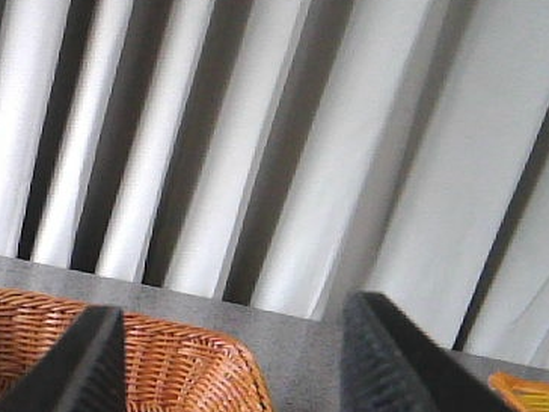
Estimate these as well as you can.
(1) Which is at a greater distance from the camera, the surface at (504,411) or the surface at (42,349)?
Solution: the surface at (42,349)
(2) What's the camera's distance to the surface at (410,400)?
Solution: about 8.7 centimeters
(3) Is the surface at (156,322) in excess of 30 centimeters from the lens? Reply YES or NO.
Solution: YES
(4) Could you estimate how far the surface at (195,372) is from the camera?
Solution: about 60.2 centimeters
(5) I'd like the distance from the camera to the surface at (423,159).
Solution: about 86.2 centimeters
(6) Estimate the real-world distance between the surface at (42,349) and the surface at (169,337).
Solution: about 9.7 centimeters
